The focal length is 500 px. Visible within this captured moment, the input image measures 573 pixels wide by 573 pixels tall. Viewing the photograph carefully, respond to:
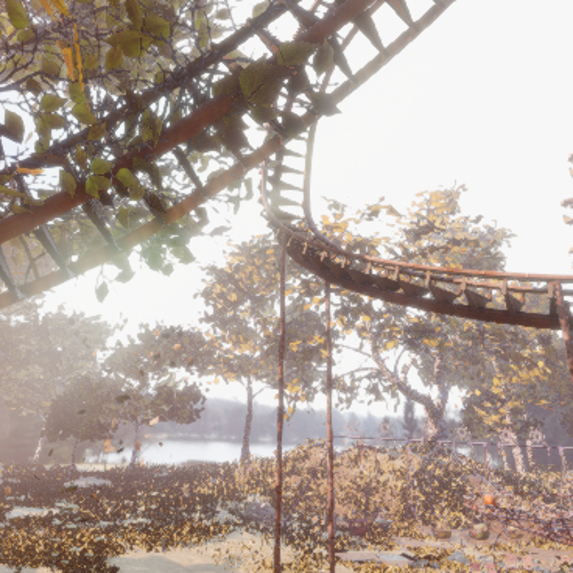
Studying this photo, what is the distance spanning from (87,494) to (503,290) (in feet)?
119

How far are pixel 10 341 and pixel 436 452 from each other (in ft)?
157

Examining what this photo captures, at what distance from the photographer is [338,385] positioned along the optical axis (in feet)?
190

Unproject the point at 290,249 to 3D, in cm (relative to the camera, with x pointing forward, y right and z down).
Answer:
(1856, 8, -151)

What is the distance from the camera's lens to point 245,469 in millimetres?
53727

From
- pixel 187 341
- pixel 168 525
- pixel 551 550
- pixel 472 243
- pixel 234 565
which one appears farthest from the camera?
pixel 187 341

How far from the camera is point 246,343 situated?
69.6m

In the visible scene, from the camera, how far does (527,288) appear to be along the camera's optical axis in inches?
555

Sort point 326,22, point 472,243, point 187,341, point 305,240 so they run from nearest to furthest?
1. point 326,22
2. point 305,240
3. point 472,243
4. point 187,341

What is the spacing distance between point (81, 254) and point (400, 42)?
809 cm

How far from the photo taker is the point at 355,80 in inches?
366

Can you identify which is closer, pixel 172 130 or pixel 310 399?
pixel 172 130

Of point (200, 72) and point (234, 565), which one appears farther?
point (234, 565)

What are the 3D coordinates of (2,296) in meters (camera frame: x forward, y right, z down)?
(8.82, -5.21, 0.13)

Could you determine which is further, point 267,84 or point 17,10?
point 267,84

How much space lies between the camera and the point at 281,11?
9276mm

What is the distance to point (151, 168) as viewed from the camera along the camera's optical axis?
760 cm

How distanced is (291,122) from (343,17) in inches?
91.3

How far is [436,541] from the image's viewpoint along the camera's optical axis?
36647 mm

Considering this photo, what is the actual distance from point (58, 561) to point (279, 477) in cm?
1103

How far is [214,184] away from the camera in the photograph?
9.11 meters

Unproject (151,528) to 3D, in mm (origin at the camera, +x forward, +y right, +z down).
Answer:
(27592, -7185, 12325)

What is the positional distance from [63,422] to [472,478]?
125ft
